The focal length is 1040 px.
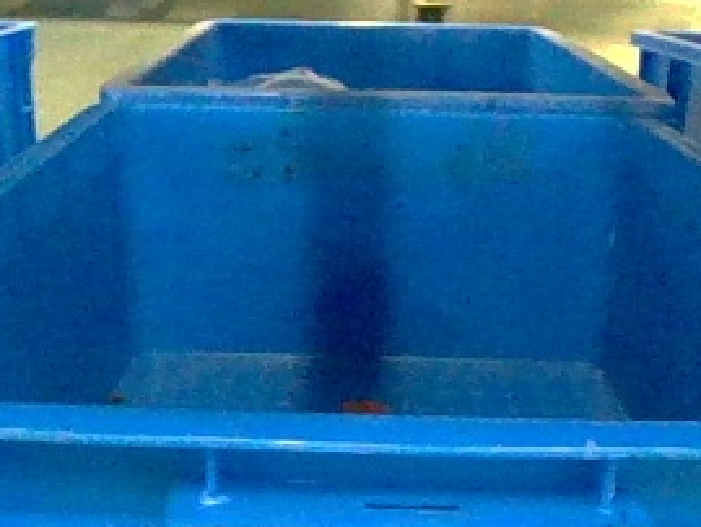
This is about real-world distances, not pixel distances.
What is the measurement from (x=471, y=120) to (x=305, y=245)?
12.3 cm

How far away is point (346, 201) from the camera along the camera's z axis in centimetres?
62.7

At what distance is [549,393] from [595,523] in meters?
0.411

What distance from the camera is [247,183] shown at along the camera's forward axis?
624mm

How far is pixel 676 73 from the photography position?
0.961 m

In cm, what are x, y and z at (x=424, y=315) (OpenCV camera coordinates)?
(4.6, 3.3, 64.7)

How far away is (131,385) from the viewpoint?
617mm

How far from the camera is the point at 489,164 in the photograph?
0.621 meters

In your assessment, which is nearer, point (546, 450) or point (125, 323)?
point (546, 450)

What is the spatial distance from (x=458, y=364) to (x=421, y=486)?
43.4cm

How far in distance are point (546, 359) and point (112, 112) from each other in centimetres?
30.1

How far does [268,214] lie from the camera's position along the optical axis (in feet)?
2.064

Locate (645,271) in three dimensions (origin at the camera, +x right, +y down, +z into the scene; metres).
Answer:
(0.160, 0.005, 0.569)

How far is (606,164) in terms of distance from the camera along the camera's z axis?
61.9cm

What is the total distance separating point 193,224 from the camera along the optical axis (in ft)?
2.072

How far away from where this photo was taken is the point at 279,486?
8.52 inches

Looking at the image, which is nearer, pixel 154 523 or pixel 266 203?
pixel 154 523

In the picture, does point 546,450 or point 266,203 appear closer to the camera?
point 546,450

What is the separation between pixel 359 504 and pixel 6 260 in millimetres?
243

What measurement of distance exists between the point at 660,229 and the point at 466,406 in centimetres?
15.0

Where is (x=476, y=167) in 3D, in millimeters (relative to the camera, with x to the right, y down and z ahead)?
(74, -56, 622)
